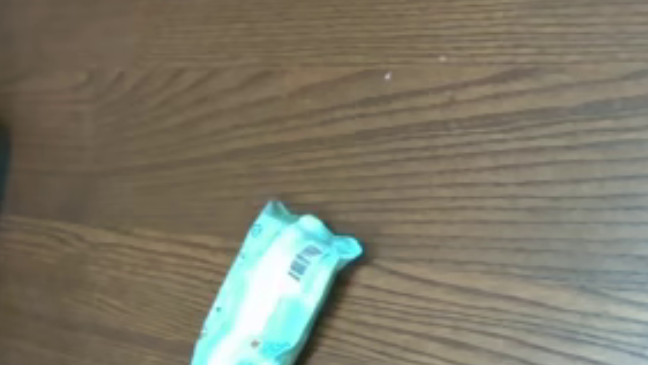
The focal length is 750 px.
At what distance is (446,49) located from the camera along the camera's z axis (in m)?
0.457

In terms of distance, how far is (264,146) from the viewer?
0.518m

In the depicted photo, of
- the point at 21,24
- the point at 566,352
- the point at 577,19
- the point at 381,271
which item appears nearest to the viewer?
the point at 566,352

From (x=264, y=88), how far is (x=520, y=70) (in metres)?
0.184

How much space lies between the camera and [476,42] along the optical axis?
0.446m

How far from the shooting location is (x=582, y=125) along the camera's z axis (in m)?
0.398

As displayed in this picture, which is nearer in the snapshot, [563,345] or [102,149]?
[563,345]

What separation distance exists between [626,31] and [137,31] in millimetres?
378

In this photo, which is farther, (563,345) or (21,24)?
(21,24)

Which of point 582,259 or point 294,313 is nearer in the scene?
point 582,259

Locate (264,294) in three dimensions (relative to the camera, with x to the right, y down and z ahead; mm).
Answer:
(-34, 67, 450)

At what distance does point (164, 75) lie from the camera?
0.588m

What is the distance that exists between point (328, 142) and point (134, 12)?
226 mm

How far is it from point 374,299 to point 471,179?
0.302 ft

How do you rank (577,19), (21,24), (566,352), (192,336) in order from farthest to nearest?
(21,24), (192,336), (577,19), (566,352)

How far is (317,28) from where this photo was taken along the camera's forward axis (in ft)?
1.697

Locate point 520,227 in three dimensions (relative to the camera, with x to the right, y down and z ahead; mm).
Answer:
(109, 25, 404)

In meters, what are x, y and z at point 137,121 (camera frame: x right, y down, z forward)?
(-0.138, -0.045, 0.593)

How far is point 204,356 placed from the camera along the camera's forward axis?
468 mm

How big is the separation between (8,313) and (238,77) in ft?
0.898

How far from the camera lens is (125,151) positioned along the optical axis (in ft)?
1.942

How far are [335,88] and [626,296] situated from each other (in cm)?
23.0

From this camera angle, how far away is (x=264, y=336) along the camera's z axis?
0.443m
